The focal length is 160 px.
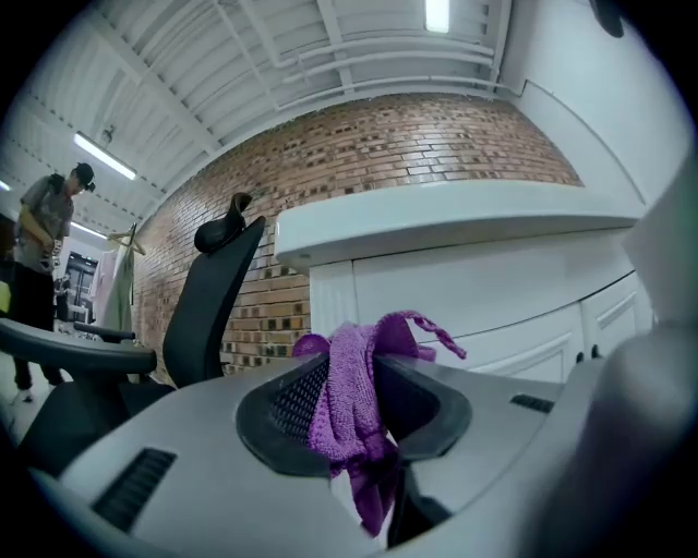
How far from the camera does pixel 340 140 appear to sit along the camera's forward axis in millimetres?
901

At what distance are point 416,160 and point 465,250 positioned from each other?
0.86 m

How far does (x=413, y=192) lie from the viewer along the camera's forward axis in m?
0.13

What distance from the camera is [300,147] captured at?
967 millimetres

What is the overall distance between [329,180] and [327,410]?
37.60 inches

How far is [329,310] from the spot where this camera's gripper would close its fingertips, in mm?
65

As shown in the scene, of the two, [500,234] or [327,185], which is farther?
[327,185]

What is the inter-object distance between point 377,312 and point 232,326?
0.90 m

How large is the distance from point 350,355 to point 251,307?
0.82 metres

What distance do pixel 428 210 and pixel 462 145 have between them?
1118 millimetres

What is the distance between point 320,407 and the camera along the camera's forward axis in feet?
0.26

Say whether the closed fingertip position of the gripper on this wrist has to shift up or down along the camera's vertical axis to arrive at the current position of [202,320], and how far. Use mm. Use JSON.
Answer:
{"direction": "down", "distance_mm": 53}

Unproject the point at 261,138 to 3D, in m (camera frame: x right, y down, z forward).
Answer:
(-0.836, -1.290, 1.166)

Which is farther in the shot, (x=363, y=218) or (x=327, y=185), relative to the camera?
(x=327, y=185)

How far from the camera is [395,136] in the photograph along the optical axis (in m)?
0.82

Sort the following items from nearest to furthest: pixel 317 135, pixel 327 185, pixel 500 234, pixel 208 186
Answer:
1. pixel 500 234
2. pixel 327 185
3. pixel 317 135
4. pixel 208 186

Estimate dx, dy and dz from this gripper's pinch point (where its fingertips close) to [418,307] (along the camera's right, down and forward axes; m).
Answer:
(0.057, -0.023, 0.039)

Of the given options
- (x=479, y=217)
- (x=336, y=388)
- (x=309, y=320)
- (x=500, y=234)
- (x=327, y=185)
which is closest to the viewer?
(x=336, y=388)

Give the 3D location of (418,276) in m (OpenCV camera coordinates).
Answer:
(0.067, 0.000, 0.156)

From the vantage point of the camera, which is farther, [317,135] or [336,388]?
[317,135]

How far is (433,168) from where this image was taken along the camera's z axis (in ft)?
2.32

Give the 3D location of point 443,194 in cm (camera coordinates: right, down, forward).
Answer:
(8.1, -7.1, 12.4)

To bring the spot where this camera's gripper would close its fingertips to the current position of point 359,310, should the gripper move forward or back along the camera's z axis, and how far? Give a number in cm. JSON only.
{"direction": "forward", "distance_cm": 5.0}

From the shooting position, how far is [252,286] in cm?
76.1

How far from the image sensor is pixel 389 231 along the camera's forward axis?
0.425ft

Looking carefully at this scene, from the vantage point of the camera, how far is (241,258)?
0.36 m

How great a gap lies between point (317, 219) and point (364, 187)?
73.4 centimetres
